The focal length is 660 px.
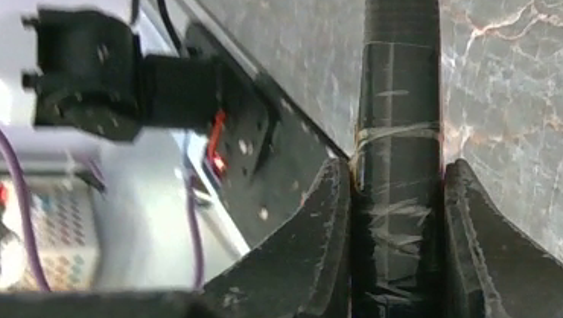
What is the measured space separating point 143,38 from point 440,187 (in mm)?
682

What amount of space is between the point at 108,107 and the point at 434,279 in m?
0.414

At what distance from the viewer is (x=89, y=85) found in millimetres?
480

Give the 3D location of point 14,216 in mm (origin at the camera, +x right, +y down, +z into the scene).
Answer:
(-320, 68, 896)

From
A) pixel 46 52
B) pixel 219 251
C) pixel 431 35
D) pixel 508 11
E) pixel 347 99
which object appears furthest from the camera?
pixel 219 251

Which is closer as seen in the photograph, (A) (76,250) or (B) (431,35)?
(B) (431,35)

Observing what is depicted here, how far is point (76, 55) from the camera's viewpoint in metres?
0.488

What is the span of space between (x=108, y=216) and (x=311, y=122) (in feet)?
1.530

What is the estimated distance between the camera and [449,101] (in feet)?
1.091

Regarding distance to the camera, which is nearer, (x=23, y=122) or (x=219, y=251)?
(x=23, y=122)

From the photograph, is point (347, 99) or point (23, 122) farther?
point (23, 122)

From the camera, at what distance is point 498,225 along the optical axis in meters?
0.100

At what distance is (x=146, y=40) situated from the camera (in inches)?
29.77

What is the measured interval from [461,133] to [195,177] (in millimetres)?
341

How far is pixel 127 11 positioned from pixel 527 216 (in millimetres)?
659

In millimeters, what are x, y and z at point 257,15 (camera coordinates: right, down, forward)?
(-17, -115, 533)

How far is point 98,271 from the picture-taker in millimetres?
876

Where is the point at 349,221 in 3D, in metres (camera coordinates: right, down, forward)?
(0.011, 0.010, 0.109)

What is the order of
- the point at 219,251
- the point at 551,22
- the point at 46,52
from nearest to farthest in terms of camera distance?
the point at 551,22 < the point at 46,52 < the point at 219,251

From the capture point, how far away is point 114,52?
1.641ft

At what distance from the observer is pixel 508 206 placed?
0.294m

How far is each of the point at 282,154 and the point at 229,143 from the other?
0.243ft

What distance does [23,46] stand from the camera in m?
0.473
